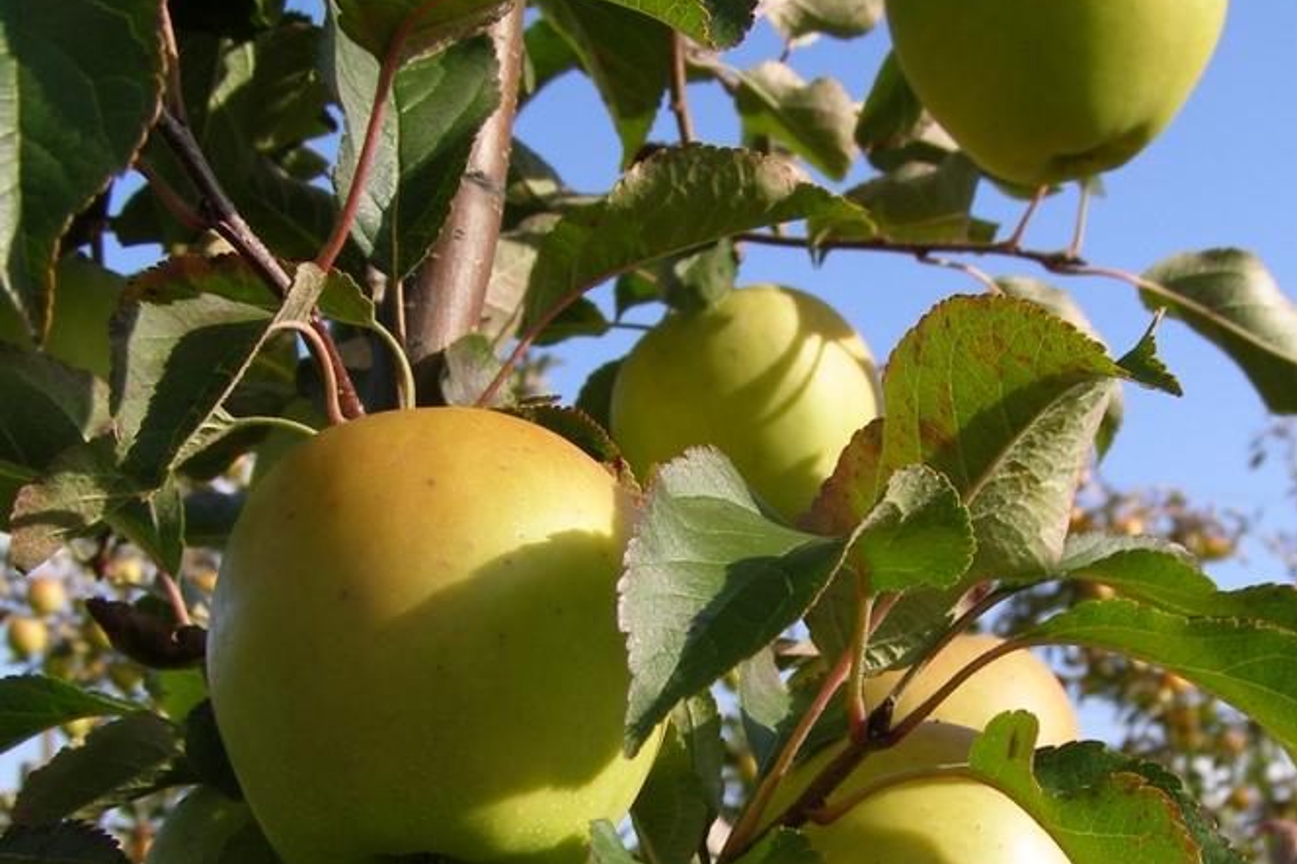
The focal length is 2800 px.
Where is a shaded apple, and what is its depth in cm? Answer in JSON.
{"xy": [749, 391], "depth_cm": 62.1}
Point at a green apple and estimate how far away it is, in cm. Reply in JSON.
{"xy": [426, 662], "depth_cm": 41.6}
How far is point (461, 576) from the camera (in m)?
0.419
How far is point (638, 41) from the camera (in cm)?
57.0
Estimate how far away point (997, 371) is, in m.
0.445
